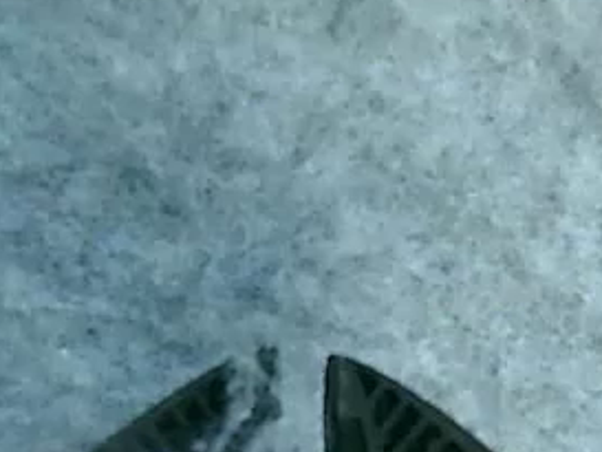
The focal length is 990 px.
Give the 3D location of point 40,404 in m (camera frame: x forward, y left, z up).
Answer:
(0.128, 0.032, -0.022)

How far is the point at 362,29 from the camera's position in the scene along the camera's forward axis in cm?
13.4

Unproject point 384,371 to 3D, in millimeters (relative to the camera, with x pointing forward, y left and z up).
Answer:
(132, -11, -19)

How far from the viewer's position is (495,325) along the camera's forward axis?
0.439 feet

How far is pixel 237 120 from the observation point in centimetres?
13.2

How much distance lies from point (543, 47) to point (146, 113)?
55 millimetres

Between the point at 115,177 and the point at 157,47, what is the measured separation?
0.71 inches

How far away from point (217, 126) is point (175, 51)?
0.011m

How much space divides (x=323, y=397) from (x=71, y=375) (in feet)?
0.105

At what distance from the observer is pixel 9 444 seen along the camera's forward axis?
127 millimetres

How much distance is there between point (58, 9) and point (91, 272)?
0.112 ft

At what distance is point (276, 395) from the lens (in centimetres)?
13.0

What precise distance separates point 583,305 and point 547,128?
25mm

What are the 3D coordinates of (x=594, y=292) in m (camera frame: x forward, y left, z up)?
(0.135, -0.041, -0.009)

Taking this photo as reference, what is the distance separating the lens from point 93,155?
130 millimetres

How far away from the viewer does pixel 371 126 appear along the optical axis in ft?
0.437

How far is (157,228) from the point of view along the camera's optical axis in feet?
0.427

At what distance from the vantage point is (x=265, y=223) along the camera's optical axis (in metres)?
0.131
